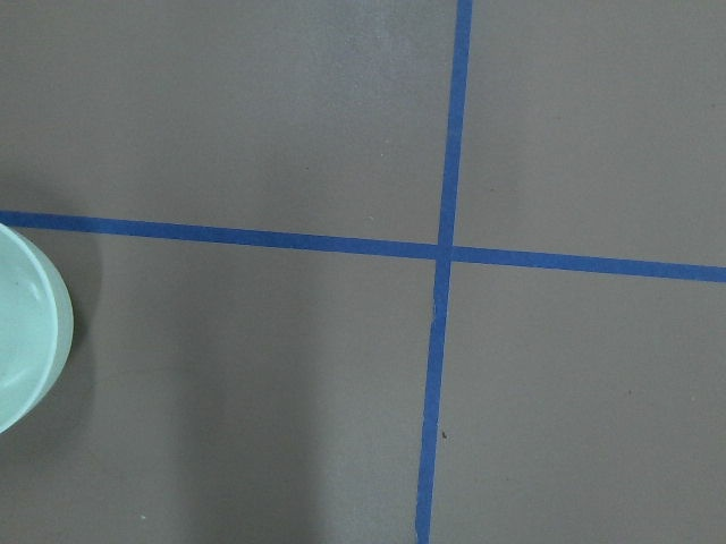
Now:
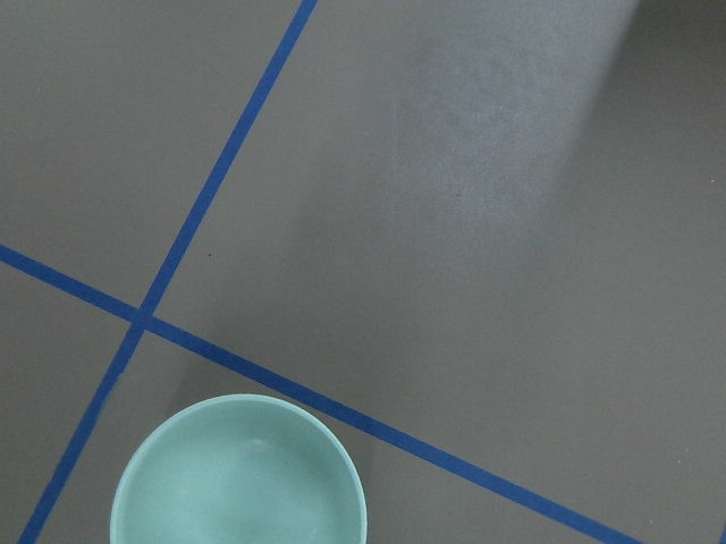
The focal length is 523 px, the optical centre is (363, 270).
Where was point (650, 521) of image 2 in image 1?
[372, 218]
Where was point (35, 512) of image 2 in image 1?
out of view
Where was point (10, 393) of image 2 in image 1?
out of view
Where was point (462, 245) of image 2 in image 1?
[115, 23]
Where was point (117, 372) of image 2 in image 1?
out of view
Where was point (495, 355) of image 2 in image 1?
[180, 117]
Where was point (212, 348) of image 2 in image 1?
out of view
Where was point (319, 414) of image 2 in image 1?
[36, 230]
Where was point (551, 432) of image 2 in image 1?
[256, 169]
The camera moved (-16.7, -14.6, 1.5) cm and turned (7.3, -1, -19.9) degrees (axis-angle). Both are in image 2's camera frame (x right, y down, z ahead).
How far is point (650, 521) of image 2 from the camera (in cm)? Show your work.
Same point in image 1: (372, 218)
Lens distortion: small
Corrected for the turn = (372, 218) rotated by (-7.3, 1, 19.9) degrees = (387, 291)
Parallax in x = 387 - 650 = -263 px
Pixels from centre = 387 - 363 = 24 px
Depth = (focal length * move right - pixels from centre * move ahead) / parallax = (523 * (-16.7) - 24 * 1.5) / (-263) = (-8734.1 - 36) / (-263) = -8770.1 / (-263) = 33.3 cm
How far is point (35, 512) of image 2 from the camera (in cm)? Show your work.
Same point in image 1: out of view, so can't triangulate
Depth by eye ≈ 32.7 cm
